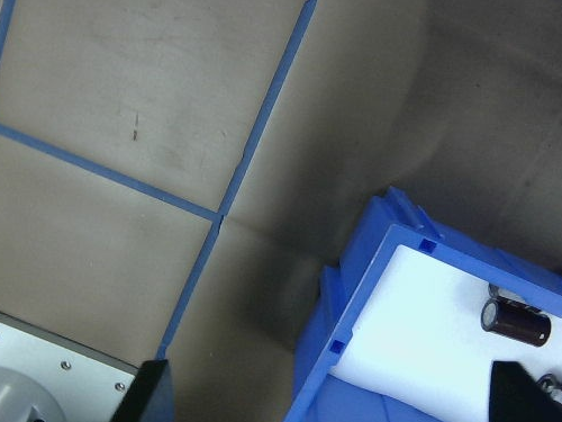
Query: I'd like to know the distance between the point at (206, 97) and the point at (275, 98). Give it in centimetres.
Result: I get 6.2 cm.
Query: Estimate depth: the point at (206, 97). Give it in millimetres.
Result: About 460 mm.
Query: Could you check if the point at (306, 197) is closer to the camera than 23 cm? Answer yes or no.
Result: No.
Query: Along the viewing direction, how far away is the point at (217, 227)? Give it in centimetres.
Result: 49.4 cm from the camera.
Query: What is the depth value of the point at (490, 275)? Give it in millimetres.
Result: The camera is 351 mm from the point at (490, 275).
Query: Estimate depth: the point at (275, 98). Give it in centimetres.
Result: I'd say 45.7 cm.
